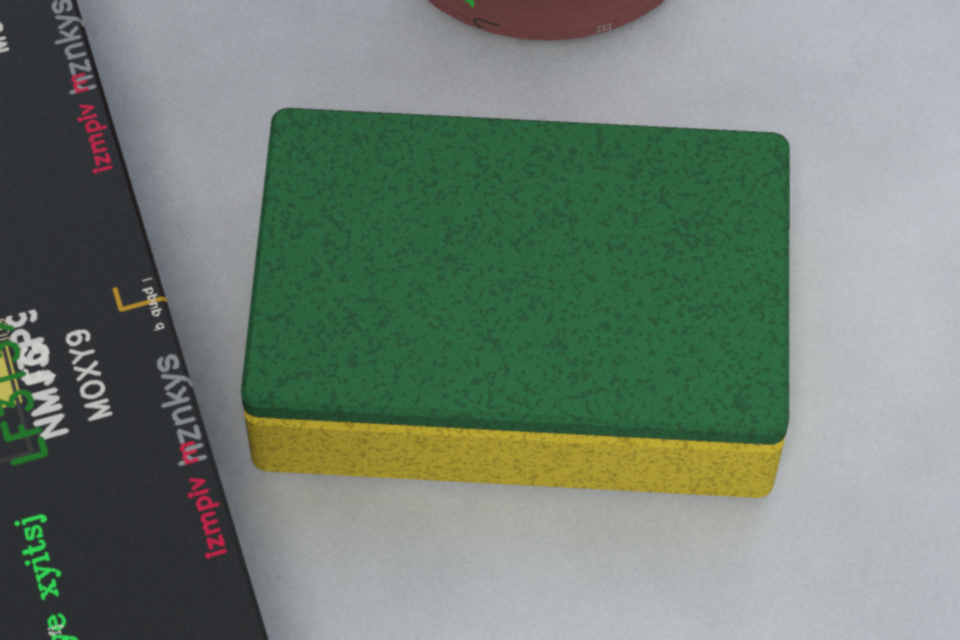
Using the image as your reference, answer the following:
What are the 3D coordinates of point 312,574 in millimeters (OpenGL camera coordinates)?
(-30, -45, -471)

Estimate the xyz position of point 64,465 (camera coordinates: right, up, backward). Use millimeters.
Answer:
(-65, -23, -416)

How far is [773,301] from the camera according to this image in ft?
1.526

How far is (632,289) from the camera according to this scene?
1.529 feet

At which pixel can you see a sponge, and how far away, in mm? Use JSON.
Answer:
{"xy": [521, 303], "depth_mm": 465}

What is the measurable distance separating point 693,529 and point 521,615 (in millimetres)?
35

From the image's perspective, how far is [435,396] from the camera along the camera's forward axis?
1.496 feet

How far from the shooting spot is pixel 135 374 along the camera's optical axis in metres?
0.423

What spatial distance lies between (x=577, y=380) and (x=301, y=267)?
5.3cm

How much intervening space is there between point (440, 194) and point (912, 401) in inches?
3.74

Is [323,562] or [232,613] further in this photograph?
[323,562]

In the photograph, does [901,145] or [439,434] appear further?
[901,145]

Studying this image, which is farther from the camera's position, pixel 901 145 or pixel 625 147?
pixel 901 145

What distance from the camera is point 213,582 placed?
1.333 ft

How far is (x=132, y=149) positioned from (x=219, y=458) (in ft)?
0.226

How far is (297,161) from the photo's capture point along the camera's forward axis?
0.478 meters

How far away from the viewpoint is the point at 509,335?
0.462 metres

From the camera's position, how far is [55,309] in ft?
1.407
